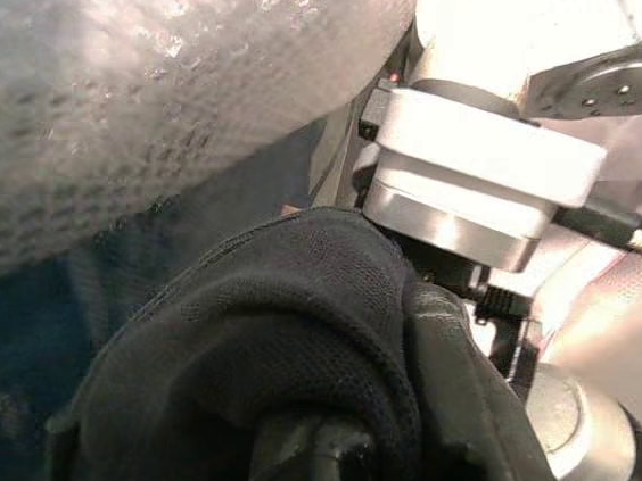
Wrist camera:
Question: What's the extra depth of pixel column 89, row 200 beyond the black garment at column 258, row 340?
Answer: 8.3 cm more distance.

Question: How far is pixel column 363, row 330 from me, looking through this camera?
Answer: Estimated at 6.1 cm.

Question: Looking at this photo, is pixel column 249, row 146 or pixel column 450, row 337 farther from where the picture was taken?
Answer: Looks like pixel column 249, row 146.

